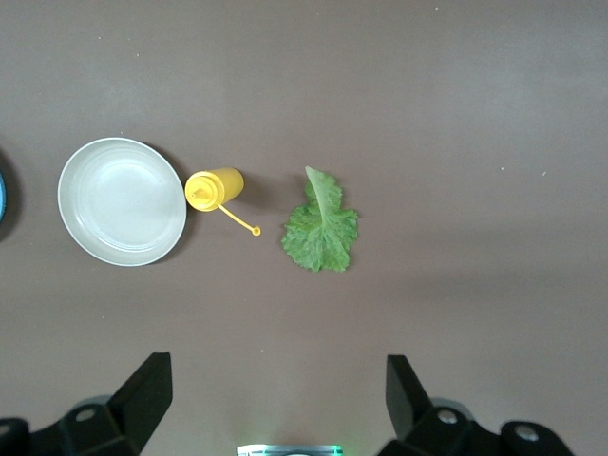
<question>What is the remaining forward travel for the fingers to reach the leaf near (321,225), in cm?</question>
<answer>40 centimetres</answer>
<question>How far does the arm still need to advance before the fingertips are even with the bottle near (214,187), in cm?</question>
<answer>27 centimetres</answer>
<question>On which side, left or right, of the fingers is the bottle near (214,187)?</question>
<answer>left</answer>
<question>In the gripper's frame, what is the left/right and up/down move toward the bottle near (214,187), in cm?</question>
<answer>9 centimetres left, 8 centimetres up</answer>
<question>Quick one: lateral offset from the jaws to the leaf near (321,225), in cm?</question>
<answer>4 centimetres right</answer>
